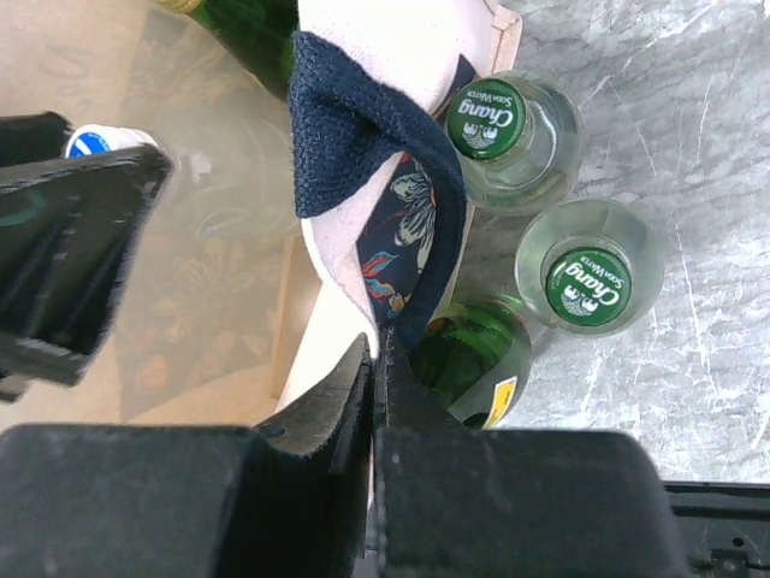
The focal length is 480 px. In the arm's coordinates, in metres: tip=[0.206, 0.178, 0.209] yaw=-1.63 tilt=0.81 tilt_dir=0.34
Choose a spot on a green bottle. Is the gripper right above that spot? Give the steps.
Green bottle: at (255, 29)
Where the gripper would land: (499, 273)
Offset right in the image ≈ -0.092 m
Offset up in the image ≈ 0.128 m
Image right, in the arm's axes = (cos(yaw), sin(yaw)) = (cos(-1.63), sin(-1.63)) = (-0.059, -0.998)
Image up, in the arm's axes = (-sin(yaw), cos(yaw)) = (0.998, -0.059)
Move = offset right · image right + offset up · image up = -0.092 · (-0.059, -0.998) + 0.128 · (0.998, -0.059) = (0.133, 0.084) m
New position = tip + move = (0.206, 0.178) + (0.133, 0.084) = (0.339, 0.262) m
Length of the move = √(0.133² + 0.084²) = 0.157 m
Lined up (within 0.02 m)? 0.157 ≥ 0.02, so no
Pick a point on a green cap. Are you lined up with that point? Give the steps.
Green cap: at (487, 113)
Where the gripper would land: (499, 273)
Offset right in the image ≈ 0.026 m, after correcting for the viewing angle (in raw pixels, the point is left of the landing spot)
Offset up in the image ≈ 0.075 m
Image right, in the arm's axes = (cos(yaw), sin(yaw)) = (cos(-1.63), sin(-1.63)) = (-0.059, -0.998)
Image up, in the arm's axes = (-sin(yaw), cos(yaw)) = (0.998, -0.059)
Move = offset right · image right + offset up · image up = 0.026 · (-0.059, -0.998) + 0.075 · (0.998, -0.059) = (0.073, -0.030) m
New position = tip + move = (0.206, 0.178) + (0.073, -0.030) = (0.279, 0.148) m
Length of the move = √(0.073² + (-0.030)²) = 0.079 m
Lined up (within 0.02 m)? 0.079 ≥ 0.02, so no
